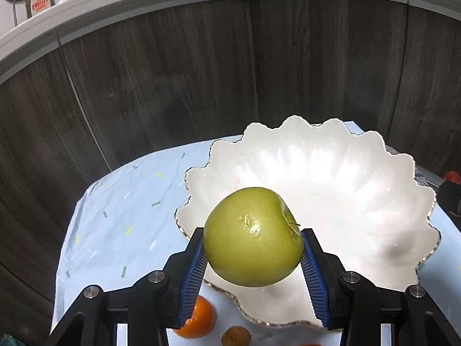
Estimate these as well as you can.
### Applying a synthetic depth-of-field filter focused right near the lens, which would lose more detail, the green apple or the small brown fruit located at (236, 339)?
the small brown fruit

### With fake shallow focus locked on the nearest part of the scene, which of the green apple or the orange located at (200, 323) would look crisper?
the green apple

